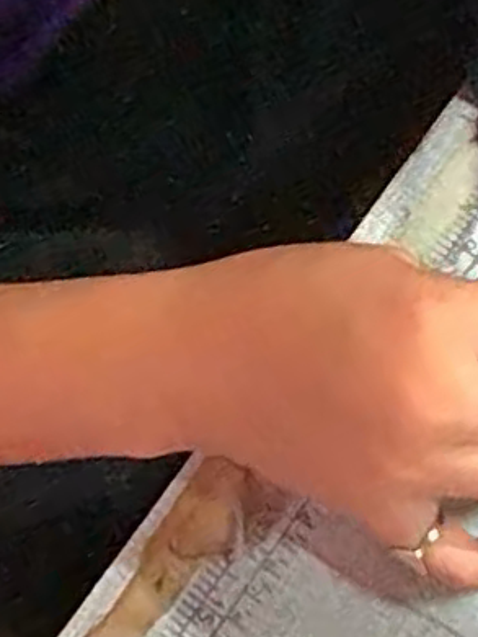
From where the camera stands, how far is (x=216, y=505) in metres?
0.313

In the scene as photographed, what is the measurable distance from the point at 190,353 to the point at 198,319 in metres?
0.010

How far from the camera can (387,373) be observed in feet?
0.805

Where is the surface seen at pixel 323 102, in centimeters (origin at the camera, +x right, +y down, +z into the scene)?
(4.0, -10.0, 42.3)

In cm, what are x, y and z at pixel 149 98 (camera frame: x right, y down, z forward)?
(-3.9, -9.9, 42.4)

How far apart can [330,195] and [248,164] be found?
4.0cm

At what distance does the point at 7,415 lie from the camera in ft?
0.948

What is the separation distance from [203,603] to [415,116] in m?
0.236

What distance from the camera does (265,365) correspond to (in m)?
0.264

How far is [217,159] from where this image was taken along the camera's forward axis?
0.428 m

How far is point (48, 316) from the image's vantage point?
0.282 m

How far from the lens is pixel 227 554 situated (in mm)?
310

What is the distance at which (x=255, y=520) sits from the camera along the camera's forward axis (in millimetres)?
311

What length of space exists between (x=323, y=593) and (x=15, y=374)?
0.122m

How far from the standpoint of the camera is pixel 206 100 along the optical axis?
425mm

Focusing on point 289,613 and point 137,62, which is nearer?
point 289,613

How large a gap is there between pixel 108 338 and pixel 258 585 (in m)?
0.099

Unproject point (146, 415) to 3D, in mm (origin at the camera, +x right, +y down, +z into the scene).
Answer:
(-27, 29, 279)

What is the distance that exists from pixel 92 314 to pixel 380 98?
7.99 inches

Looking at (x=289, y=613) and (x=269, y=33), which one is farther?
(x=269, y=33)
